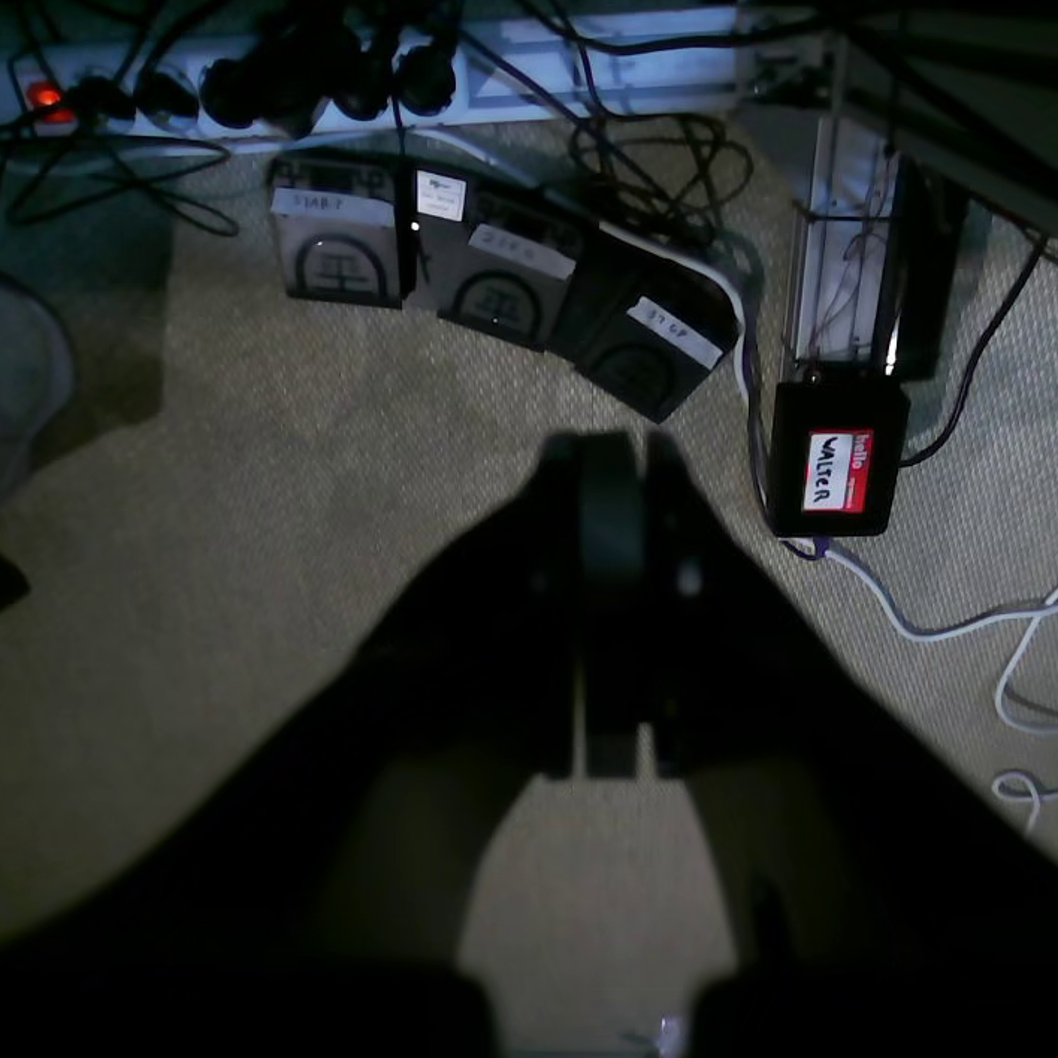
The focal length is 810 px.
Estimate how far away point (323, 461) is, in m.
0.810
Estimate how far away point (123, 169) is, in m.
0.674
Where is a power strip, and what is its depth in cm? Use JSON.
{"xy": [174, 124], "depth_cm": 58.2}
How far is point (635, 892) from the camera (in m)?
1.075
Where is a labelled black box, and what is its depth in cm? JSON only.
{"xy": [839, 459], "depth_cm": 71.9}
